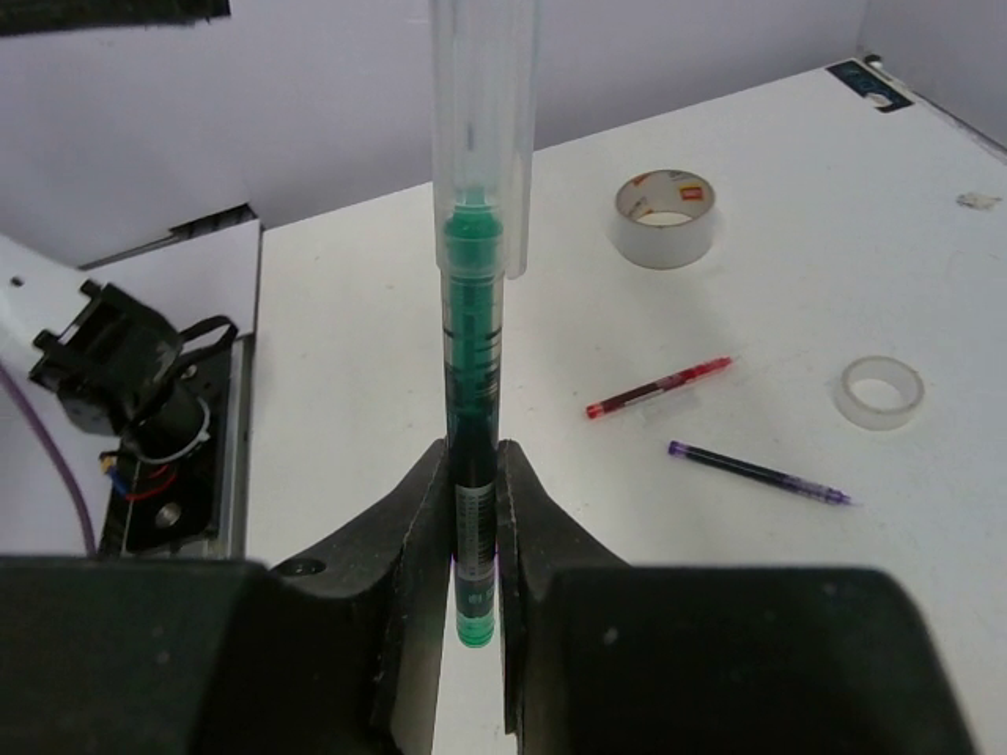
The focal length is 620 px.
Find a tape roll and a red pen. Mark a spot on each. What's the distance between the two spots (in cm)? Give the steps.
Tape roll: at (666, 236), depth: about 51.3 cm
Red pen: at (666, 384), depth: about 46.0 cm
Difference across the image: about 12.4 cm
Depth difference = 51.3 - 46.0 = 5.3 cm
Total distance = sqrt(difference across the image^2 + depth difference^2) = sqrt(12.4^2 + 5.3^2) = 13.5 cm
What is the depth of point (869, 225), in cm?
52.7
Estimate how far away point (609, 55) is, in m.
0.671
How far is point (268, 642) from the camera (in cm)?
3.9
